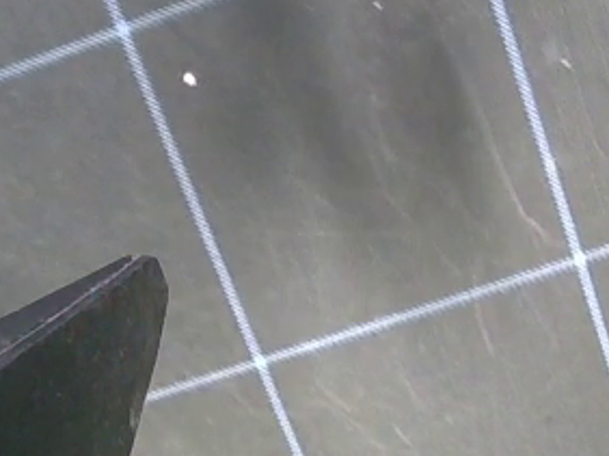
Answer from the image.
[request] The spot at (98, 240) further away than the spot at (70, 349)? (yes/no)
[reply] Yes.
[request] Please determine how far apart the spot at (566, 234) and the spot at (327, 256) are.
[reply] 7.2 cm.
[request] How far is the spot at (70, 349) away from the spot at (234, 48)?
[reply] 14.6 cm.
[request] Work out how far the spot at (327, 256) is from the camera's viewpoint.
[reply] 25.9 cm.
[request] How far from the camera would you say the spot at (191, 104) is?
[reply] 25.3 cm.
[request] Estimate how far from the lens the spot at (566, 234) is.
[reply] 24.6 cm.
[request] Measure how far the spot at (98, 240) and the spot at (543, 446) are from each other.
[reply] 15.3 cm.
